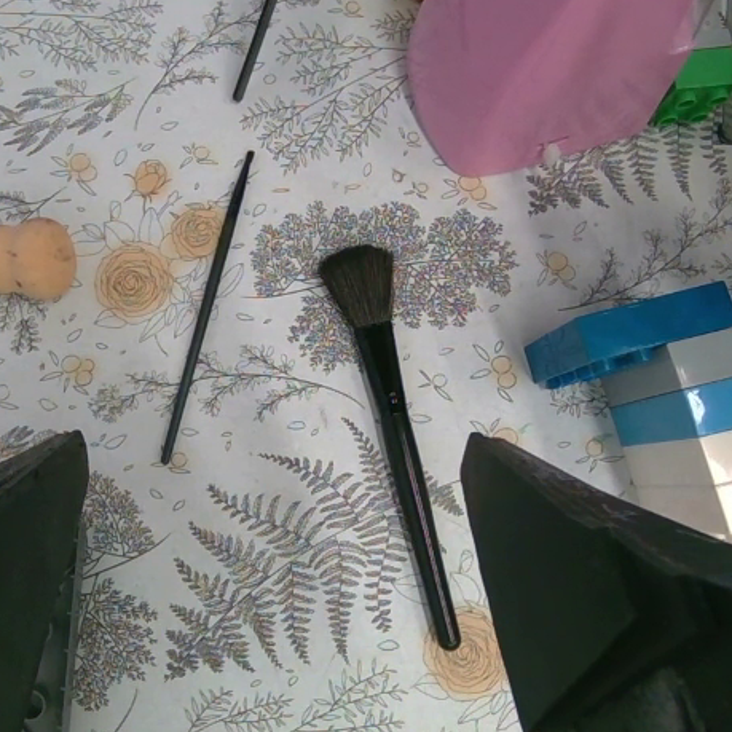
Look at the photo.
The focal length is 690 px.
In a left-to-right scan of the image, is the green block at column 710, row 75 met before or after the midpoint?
after
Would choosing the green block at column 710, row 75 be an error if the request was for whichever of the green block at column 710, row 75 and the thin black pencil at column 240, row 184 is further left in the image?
yes
